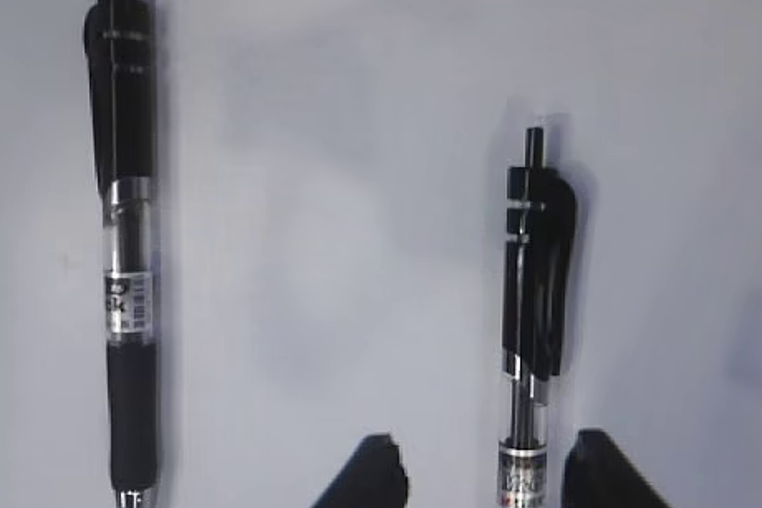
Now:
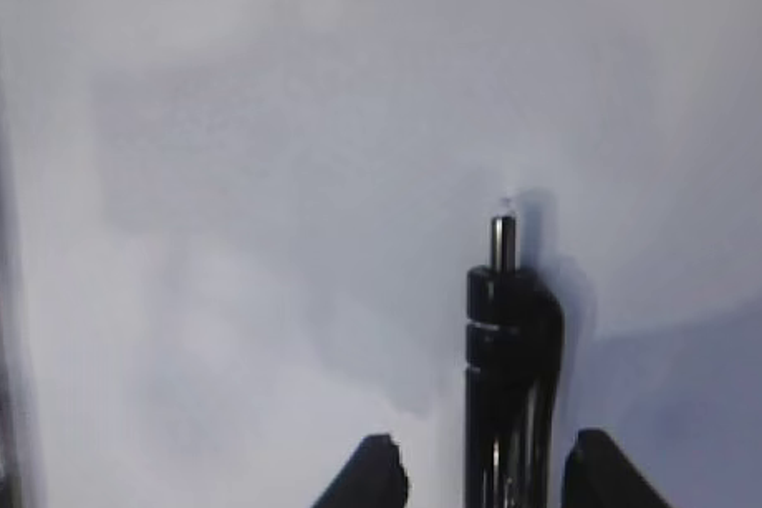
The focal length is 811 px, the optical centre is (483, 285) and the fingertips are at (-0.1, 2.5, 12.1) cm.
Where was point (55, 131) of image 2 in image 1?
[214, 75]
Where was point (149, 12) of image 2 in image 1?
out of view
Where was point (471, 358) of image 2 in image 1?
[510, 230]
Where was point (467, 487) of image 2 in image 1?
[505, 326]
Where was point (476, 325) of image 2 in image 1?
[514, 205]
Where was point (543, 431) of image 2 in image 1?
[561, 285]
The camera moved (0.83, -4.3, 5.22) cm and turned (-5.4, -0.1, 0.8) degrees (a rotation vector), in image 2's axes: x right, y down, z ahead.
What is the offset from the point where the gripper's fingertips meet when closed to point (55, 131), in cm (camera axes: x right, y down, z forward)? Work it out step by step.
Same point in image 1: (214, 75)
Lens distortion: small
With the camera's turn undone = (214, 75) rotated by (5.4, 0.1, -0.8) degrees = (204, -5)
Parallax in x = 204 - 55 = 149 px
Pixels from centre = 204 - 483 = -279 px
Depth = (focal length * move right - pixels from centre * move ahead) / parallax = (811 * 0.83 - (-279) * 5.22) / 149 = (673.13 - (-1456.38)) / 149 = 2129.51 / 149 = 14.3 cm
Right of the camera = (x - centre x) * depth / focal length = (55 - 483) * 14.3 / 811 = -7.5 cm
Down from the camera = (y - centre y) * depth / focal length = (131 - 285) * 14.3 / 811 = -2.7 cm
Offset = (right, down, depth) - fingertips = (-7.5, -2.7, 14.3) - (-0.1, 2.5, 12.1) = (-7.4, -5.2, 2.2) cm
If I closed now, would that point be between the fingertips? no
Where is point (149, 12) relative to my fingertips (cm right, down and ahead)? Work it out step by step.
Same point in image 1: out of view, so can't triangulate
Depth by eye: about 13.7 cm
Right of the camera = (x - centre x) * depth / focal length = (149 - 483) * 13.7 / 811 = -5.6 cm
Down from the camera = (y - centre y) * depth / focal length = (12 - 285) * 13.7 / 811 = -4.6 cm
Offset = (right, down, depth) - fingertips = (-5.6, -4.6, 13.7) - (-0.1, 2.5, 12.1) = (-5.5, -7.1, 1.6) cm
If I closed now, would that point be between the fingertips? no
